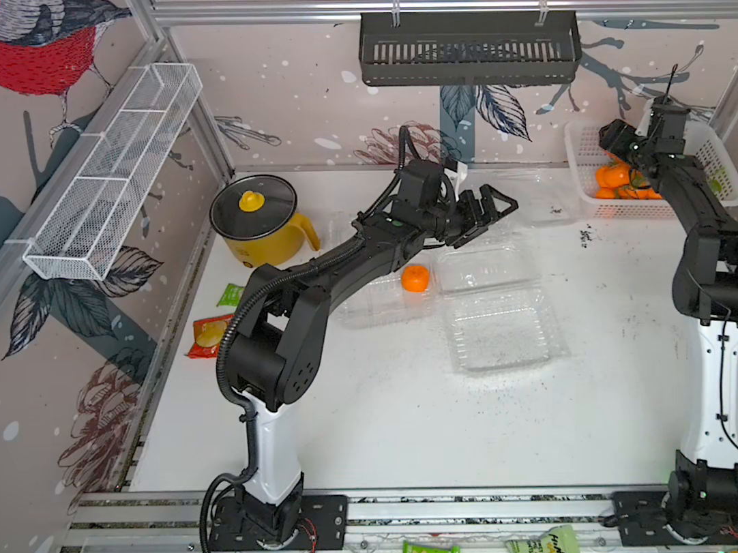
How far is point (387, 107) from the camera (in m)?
1.161
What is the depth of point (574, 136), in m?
1.170
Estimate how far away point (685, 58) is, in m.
1.063
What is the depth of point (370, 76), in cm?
93.2
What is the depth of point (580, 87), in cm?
111.8
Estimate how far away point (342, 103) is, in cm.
113.6
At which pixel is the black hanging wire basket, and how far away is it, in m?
(531, 46), 0.956 m
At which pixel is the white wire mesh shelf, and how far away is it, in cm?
(165, 91), 94.4 cm
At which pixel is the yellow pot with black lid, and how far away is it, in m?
(257, 217), 1.083 m
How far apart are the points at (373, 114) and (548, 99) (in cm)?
40.8
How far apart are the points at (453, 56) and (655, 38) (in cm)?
42.1
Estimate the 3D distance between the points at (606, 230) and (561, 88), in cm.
33.7
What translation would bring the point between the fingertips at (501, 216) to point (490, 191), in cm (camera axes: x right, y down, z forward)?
-2.8, -4.3, -8.1
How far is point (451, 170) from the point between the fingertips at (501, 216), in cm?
12.4
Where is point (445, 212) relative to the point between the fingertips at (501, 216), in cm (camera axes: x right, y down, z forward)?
-10.4, -0.8, -11.4
